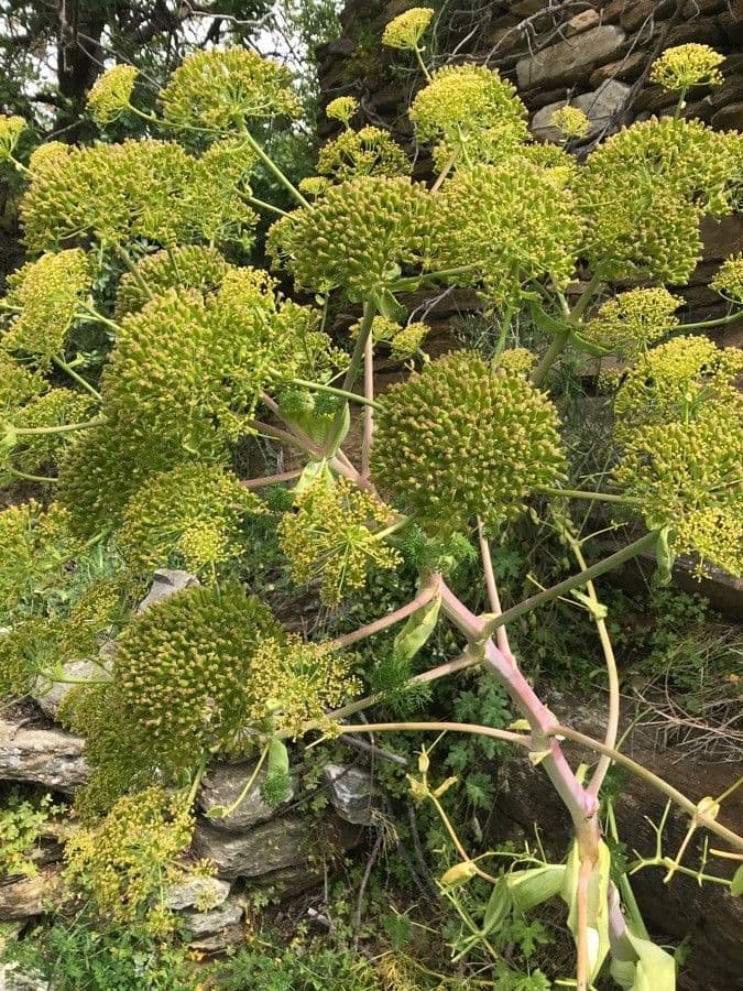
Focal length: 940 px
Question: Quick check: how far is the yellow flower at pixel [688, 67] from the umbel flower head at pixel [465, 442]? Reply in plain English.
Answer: My estimate is 487 millimetres.

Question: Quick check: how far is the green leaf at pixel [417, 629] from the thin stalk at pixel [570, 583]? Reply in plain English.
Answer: My estimate is 148 millimetres.

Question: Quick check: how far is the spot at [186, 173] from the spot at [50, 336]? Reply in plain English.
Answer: My estimate is 203 millimetres.

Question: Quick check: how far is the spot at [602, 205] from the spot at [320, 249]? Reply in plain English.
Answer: My estimate is 254 millimetres.

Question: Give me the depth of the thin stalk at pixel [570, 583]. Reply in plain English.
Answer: About 854 millimetres.

